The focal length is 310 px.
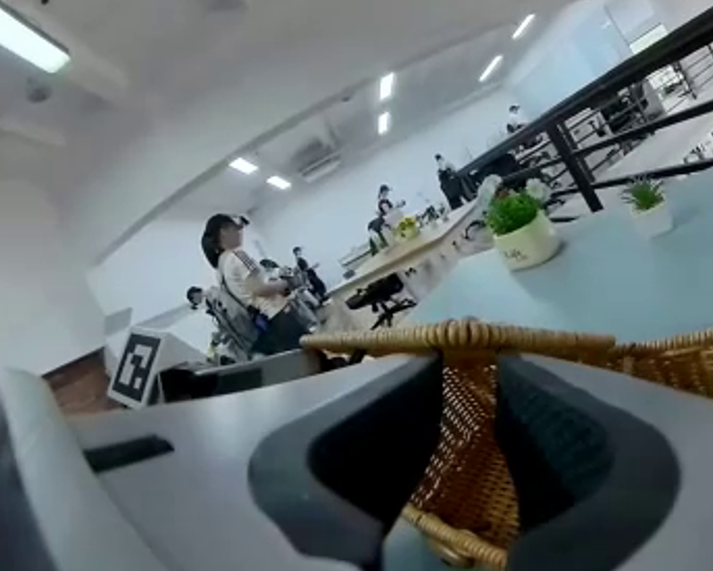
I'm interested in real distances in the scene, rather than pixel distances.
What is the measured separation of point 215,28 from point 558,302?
3.42 metres

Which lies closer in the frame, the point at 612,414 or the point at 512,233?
the point at 612,414

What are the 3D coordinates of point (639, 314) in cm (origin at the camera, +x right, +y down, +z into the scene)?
(27.4, 4.9, 23.9)

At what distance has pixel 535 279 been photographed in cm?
47.0

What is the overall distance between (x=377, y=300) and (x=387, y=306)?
25.3 cm

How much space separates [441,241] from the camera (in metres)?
1.64

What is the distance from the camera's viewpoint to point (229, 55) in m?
2.38

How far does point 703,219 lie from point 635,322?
19.4cm

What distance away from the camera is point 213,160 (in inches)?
102.89

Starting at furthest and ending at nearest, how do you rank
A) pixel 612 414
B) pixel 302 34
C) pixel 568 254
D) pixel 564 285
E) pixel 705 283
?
pixel 302 34, pixel 568 254, pixel 564 285, pixel 705 283, pixel 612 414

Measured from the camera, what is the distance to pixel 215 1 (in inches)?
88.08

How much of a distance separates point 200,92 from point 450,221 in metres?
2.44

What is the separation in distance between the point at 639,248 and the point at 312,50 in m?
2.90

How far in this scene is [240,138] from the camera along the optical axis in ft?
8.34

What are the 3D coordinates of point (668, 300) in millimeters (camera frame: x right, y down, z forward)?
(297, 37, 216)

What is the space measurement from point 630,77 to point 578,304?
852 millimetres

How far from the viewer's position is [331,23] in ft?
7.38

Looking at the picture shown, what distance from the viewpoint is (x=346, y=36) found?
2.26 m

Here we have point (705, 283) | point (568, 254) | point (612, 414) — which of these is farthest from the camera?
point (568, 254)

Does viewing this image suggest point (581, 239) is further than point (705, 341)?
Yes

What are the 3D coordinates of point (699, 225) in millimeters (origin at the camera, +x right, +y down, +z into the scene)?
(411, -46, 232)

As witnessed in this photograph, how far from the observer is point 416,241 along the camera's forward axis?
6.471 feet

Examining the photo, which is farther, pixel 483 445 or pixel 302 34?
pixel 302 34
